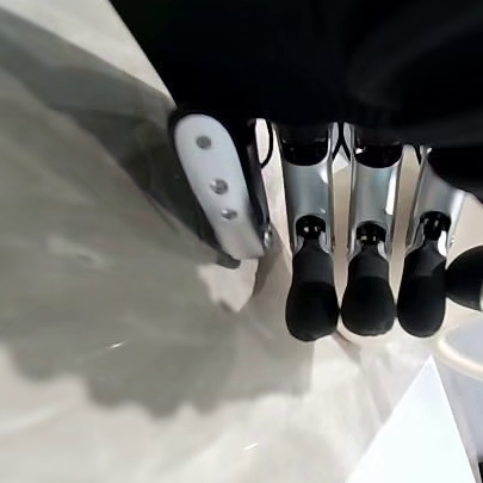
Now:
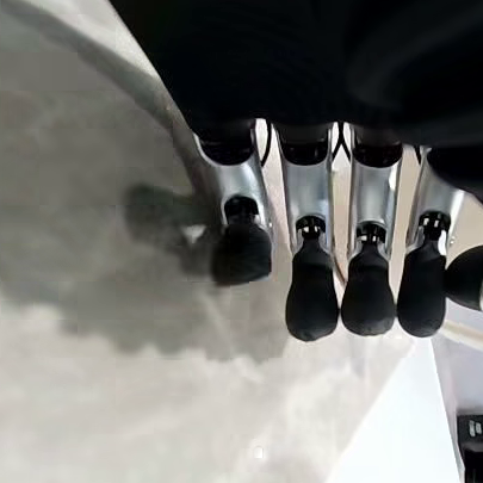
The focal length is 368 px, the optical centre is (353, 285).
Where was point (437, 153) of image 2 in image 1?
on the gripper
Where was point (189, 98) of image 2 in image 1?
on the gripper
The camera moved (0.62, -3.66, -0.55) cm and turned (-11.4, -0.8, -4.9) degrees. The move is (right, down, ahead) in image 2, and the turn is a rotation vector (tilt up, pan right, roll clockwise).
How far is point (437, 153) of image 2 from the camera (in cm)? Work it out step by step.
Same point in image 1: it moves with the camera, so can't triangulate
Estimated depth ≈ 7.3 cm
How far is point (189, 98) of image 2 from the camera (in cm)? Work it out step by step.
Same point in image 1: it moves with the camera, so can't triangulate
Estimated depth ≈ 7.9 cm
